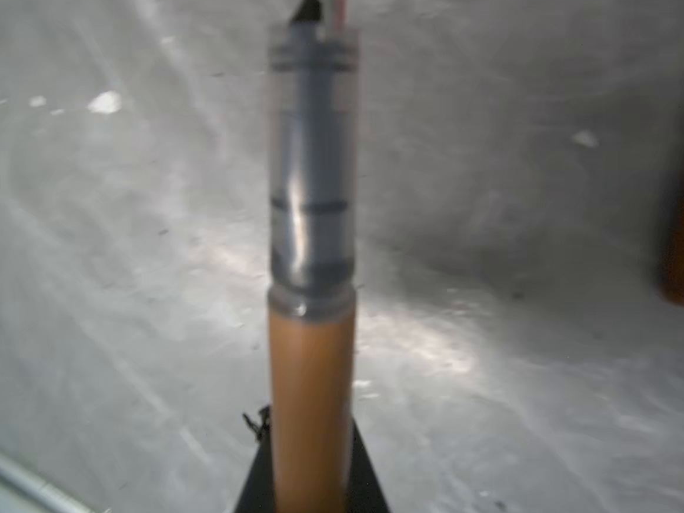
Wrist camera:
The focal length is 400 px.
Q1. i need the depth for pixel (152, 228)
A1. ~16.2 cm

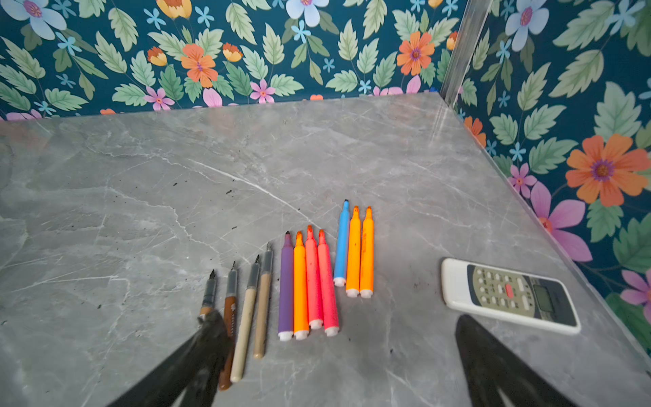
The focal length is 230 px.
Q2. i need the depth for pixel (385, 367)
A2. ~22.5 cm

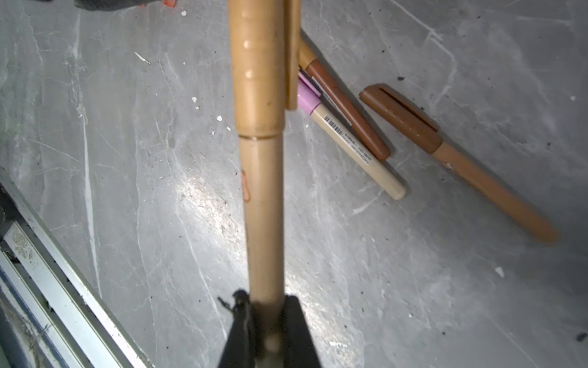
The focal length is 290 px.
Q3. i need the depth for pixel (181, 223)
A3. ~23.5 cm

